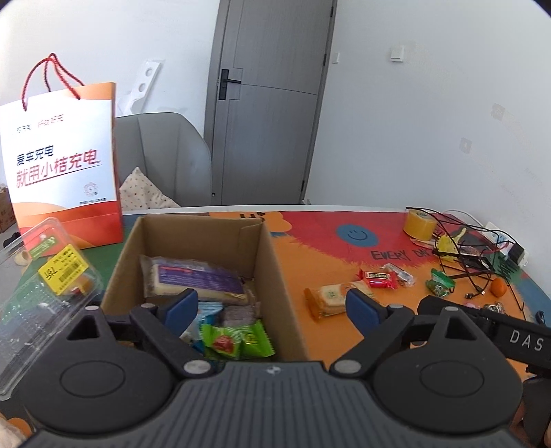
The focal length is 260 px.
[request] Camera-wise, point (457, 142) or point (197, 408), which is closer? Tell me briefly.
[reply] Depth-wise, of point (457, 142) and point (197, 408), the nearer is point (197, 408).
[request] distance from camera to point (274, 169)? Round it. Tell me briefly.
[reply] The camera is separated from point (274, 169) by 204 cm.
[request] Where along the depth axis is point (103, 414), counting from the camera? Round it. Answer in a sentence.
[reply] In this image, the depth of point (103, 414) is roughly 4 cm.
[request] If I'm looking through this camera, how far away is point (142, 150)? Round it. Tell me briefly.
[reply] The scene depth at point (142, 150) is 79 cm.
